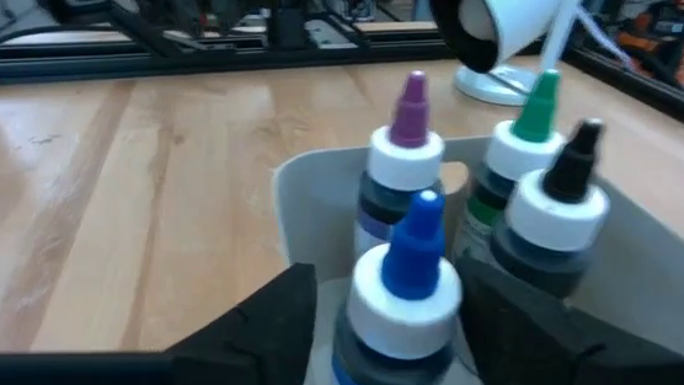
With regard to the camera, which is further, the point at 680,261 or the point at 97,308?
the point at 97,308

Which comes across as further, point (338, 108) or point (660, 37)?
point (660, 37)

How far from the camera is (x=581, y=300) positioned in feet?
0.597

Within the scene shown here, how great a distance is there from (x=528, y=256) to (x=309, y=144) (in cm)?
24.1

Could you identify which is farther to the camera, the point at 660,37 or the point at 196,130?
the point at 660,37

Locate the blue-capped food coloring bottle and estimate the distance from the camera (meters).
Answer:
(402, 303), 0.088 meters

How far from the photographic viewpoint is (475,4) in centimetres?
37.4

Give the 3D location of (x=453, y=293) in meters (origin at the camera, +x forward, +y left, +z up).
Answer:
(0.091, -0.026, -0.023)

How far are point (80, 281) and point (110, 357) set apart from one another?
0.223 m

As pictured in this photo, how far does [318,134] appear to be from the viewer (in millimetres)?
358

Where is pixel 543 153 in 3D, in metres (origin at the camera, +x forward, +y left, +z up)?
(0.146, -0.074, 0.015)

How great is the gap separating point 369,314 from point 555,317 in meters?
0.037

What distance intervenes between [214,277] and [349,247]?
80 millimetres

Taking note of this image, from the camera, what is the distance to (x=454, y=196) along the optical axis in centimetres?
18.3

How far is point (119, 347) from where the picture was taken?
18.7 cm

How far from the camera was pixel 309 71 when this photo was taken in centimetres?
47.8

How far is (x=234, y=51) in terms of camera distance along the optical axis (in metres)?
0.464

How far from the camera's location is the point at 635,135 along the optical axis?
37.5cm
